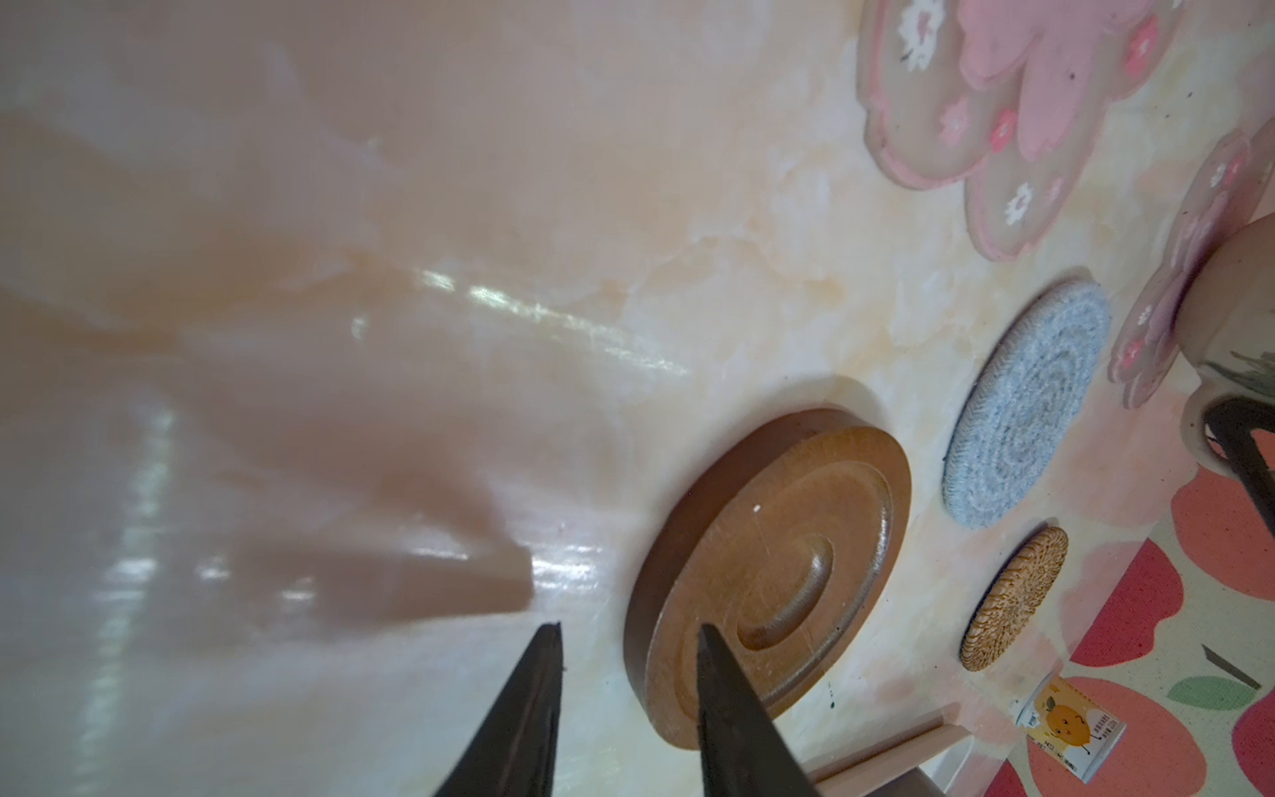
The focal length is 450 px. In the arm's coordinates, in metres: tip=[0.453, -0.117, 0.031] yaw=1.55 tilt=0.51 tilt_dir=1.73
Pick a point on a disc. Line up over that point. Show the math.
Disc: pixel (772, 552)
Where the gripper would land: (587, 586)
Error right in the picture ~ 0.054 m
Error up in the picture ~ -0.006 m (measured parallel to the ground, though from here the point appears above the landing spot)
Picture right, in the arm's axes = (cos(yaw), sin(yaw)) = (cos(1.55), sin(1.55)) = (0.021, 1.000)
Picture up, in the arm's axes = (-sin(yaw), cos(yaw)) = (-1.000, 0.021)
Move = error right * picture right + error up * picture up = 0.054 * (0.021, 1.000) + (-0.006) * (-1.000, 0.021) = (0.007, 0.054) m
New position = tip + move = (0.453, -0.117) + (0.007, 0.054) = (0.460, -0.063) m
Length of the move = sqrt(0.007**2 + 0.054**2) = 0.054 m
Lined up already (within 0.02 m)? 0.054 >= 0.02, so no
